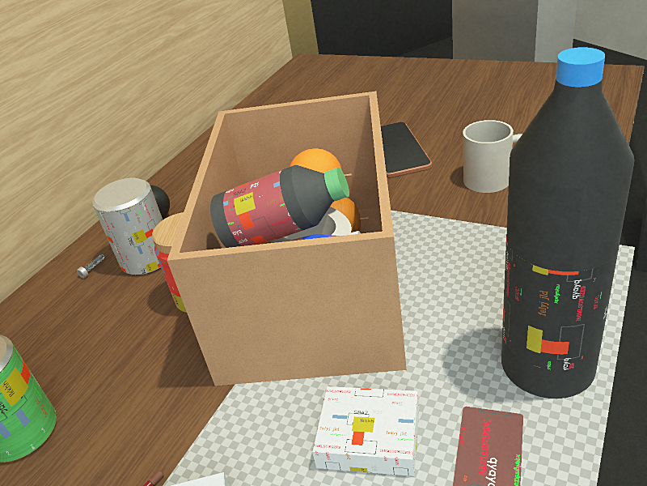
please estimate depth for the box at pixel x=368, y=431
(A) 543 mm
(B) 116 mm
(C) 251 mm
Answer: A
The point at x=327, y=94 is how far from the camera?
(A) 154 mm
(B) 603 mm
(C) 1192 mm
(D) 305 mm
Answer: C
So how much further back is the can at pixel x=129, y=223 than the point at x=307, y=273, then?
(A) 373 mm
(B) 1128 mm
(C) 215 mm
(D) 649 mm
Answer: C
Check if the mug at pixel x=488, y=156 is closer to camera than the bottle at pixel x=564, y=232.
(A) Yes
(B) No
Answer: B
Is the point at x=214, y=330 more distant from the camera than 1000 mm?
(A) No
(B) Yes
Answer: A
